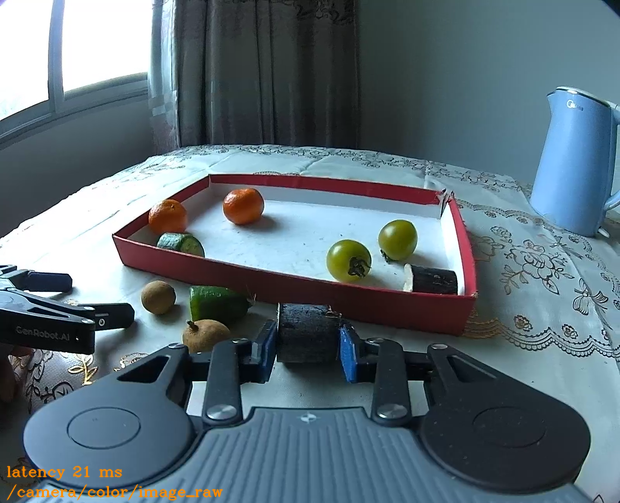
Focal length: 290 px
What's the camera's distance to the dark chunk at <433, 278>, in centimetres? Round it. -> 18
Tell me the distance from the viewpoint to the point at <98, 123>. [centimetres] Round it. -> 71
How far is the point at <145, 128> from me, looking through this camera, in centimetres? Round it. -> 83
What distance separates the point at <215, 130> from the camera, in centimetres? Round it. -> 83
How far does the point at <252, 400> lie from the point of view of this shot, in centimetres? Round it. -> 14
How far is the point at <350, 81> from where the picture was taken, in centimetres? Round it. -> 117
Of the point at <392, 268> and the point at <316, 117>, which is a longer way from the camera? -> point at <316, 117>
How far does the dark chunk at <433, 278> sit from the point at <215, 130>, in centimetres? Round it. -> 86
